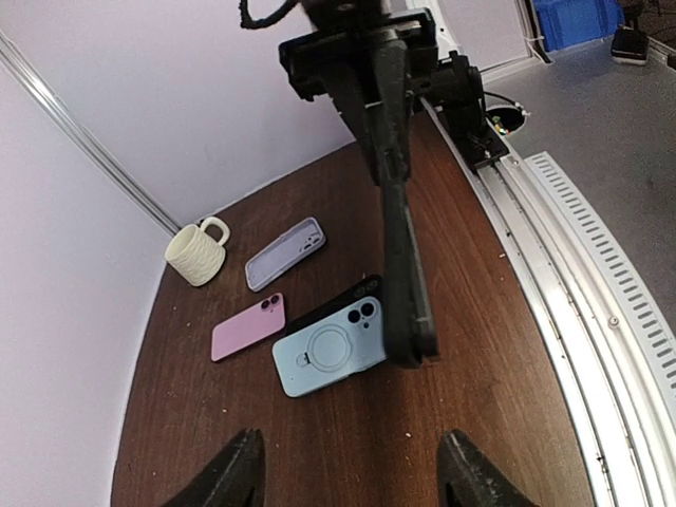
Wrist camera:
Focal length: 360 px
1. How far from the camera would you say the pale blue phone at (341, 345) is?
0.402 m.
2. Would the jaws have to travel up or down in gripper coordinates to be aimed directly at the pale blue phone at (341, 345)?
Down.
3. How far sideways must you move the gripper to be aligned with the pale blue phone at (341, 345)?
Left 0.011 m.
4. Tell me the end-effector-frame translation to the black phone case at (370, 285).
Right 0.024 m, down 0.122 m, forward 0.334 m.
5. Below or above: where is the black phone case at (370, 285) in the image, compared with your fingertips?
Above.
